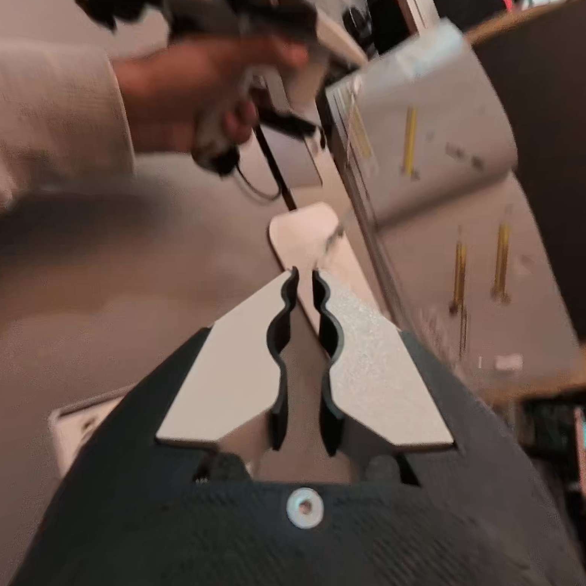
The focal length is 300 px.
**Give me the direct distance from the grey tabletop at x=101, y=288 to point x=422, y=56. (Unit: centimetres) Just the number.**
35.3

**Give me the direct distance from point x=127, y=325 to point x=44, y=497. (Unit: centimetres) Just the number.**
12.1

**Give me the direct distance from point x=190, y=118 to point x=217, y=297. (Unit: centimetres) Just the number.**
16.3

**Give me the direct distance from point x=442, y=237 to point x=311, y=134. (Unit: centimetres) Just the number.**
36.1

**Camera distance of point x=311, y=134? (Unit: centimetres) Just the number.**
53.2

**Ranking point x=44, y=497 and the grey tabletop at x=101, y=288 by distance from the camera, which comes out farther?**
grey tabletop at x=101, y=288

